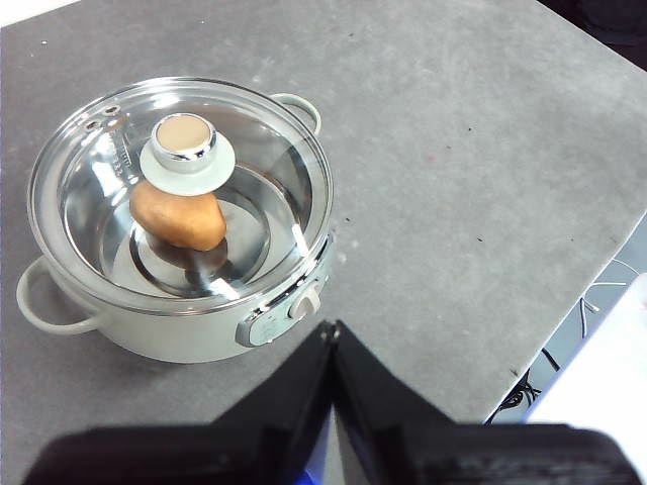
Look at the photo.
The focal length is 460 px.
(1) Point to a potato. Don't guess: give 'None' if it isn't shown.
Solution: (179, 216)
